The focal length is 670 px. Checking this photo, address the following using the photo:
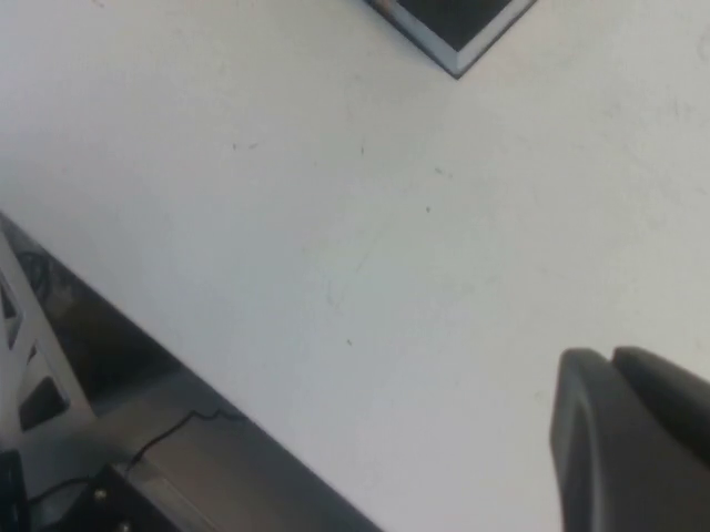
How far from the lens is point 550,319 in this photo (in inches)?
14.97

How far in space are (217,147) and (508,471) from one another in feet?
0.852

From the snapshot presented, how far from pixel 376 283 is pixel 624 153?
159mm

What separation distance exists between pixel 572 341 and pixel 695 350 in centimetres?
6.3

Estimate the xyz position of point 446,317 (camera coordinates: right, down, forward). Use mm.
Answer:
(54, 21, 388)

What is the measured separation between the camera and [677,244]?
376 mm

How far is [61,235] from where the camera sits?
435mm

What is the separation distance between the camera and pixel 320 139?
415mm

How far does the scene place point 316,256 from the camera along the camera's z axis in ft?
1.330

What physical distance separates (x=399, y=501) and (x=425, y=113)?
227 mm

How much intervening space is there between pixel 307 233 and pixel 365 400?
10.6 cm

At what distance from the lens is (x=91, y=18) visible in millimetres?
453

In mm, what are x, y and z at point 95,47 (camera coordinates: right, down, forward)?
(-170, -155, 450)

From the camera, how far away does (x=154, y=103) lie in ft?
1.433

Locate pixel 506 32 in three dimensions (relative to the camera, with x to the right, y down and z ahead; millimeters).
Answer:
(91, -147, 402)

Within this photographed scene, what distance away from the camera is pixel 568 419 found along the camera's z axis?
0.112 meters

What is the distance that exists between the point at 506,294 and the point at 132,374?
228mm

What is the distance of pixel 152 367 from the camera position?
0.410m
